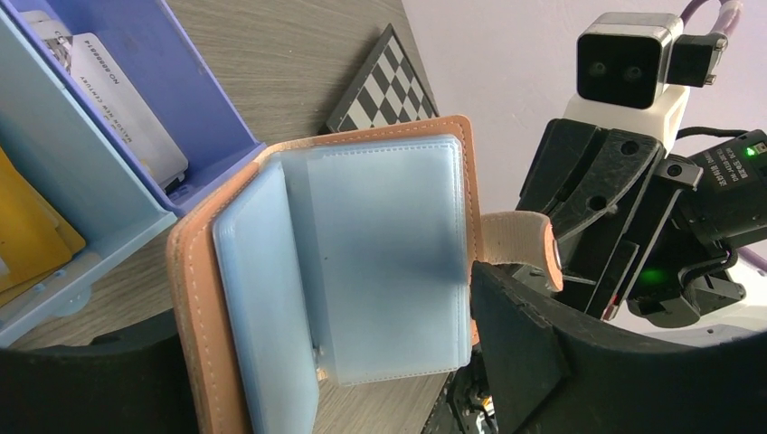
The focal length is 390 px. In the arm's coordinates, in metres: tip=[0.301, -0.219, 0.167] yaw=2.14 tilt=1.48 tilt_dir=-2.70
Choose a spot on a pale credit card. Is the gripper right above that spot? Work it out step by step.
Pale credit card: at (99, 77)
Going straight down, the gripper lands at: (157, 327)
Gap right in the picture ≈ -0.082 m
Gap up in the picture ≈ 0.113 m
Picture right, in the arm's axes = (cos(yaw), sin(yaw)) = (cos(2.14), sin(2.14)) = (-0.539, 0.842)
Picture up, in the arm's axes = (-sin(yaw), cos(yaw)) = (-0.842, -0.539)
Move = gap right * picture right + gap up * picture up = -0.082 * (-0.539, 0.842) + 0.113 * (-0.842, -0.539) = (-0.051, -0.130) m
New position = tip + move = (0.301, -0.219) + (-0.051, -0.130) = (0.250, -0.349) m
Length of the move = sqrt((-0.051)^2 + (-0.130)^2) = 0.140 m
Lined up (within 0.02 m)? 0.140 >= 0.02, so no
